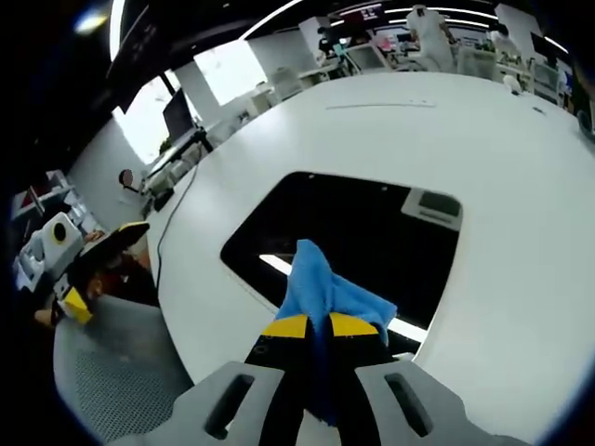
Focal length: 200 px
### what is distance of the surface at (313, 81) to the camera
313.4 cm

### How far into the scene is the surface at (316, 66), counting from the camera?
450.3 cm

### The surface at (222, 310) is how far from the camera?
16.9 cm

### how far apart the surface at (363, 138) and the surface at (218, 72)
539.4 cm

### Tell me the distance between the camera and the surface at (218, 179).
41.2 cm

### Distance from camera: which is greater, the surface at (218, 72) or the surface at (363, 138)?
the surface at (218, 72)

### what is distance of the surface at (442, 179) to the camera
17.2 cm

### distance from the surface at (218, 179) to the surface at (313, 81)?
392.6 cm

